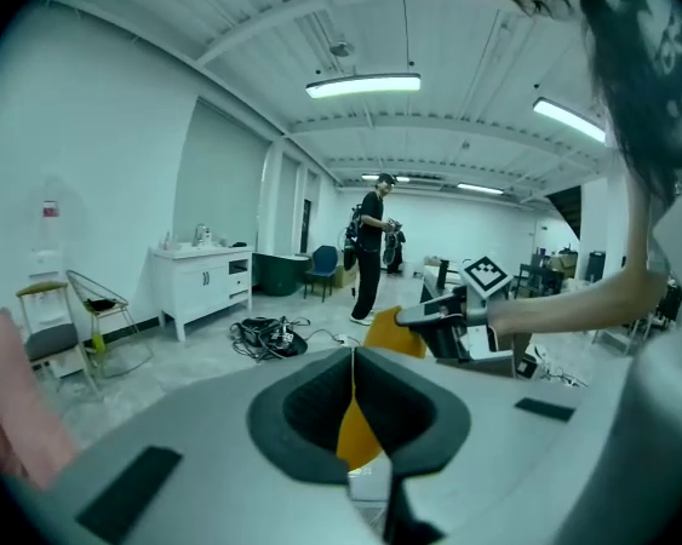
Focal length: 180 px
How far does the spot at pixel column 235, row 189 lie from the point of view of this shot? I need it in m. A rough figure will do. approximately 2.22 metres
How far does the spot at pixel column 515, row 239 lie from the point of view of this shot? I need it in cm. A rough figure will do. approximately 359 centimetres
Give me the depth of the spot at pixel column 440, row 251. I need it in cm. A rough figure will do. approximately 420 centimetres
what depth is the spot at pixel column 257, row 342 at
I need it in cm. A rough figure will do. approximately 143 centimetres
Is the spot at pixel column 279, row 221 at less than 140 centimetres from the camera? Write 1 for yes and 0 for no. 0
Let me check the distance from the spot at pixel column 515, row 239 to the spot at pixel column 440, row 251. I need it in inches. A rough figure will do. approximately 86 inches
